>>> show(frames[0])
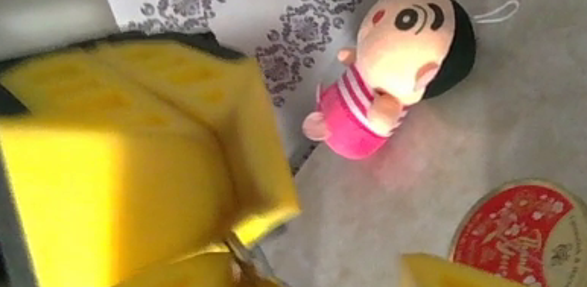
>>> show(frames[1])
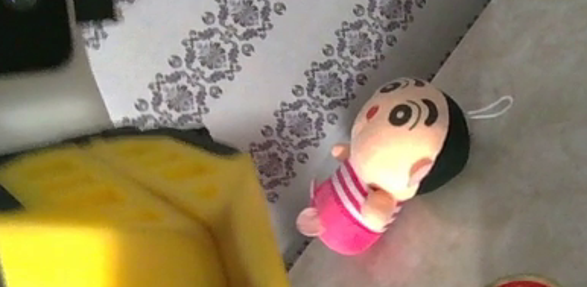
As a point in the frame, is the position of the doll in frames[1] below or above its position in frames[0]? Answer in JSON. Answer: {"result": "below"}
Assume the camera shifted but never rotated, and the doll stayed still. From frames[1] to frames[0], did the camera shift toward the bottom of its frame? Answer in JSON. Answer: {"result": "yes"}
